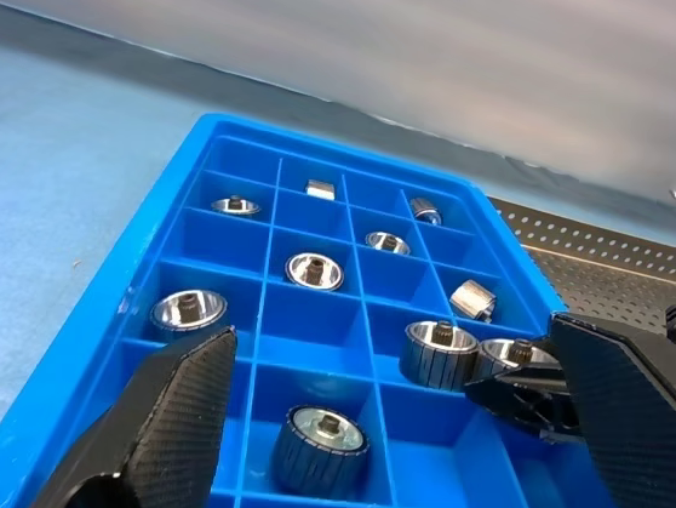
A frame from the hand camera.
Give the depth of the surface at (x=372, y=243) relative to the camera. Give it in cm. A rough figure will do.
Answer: About 32 centimetres.
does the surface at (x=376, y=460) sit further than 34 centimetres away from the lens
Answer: No.
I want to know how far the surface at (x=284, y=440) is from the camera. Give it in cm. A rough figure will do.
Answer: About 18 centimetres.
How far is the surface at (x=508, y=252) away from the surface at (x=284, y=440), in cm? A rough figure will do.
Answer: About 20 centimetres.
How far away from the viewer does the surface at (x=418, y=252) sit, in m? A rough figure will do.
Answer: About 0.32 metres.
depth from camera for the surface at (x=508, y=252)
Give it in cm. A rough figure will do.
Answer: About 31 centimetres.
